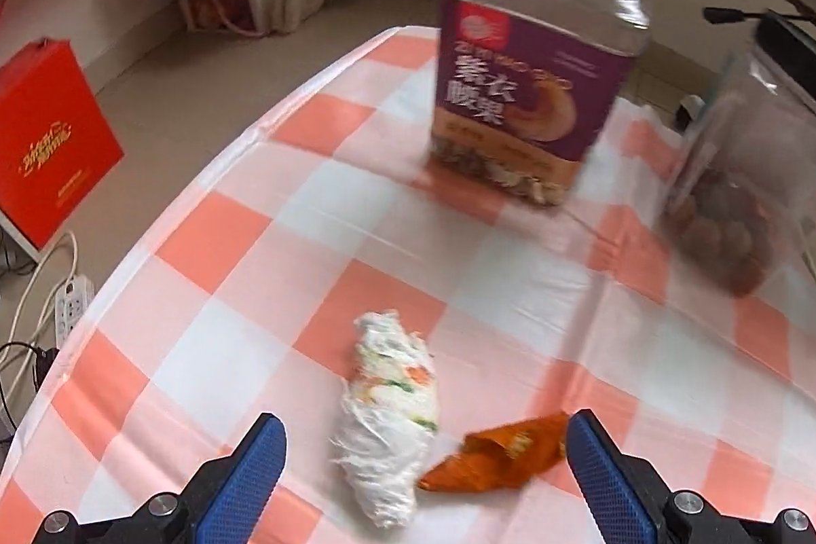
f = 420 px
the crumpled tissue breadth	3.8 cm
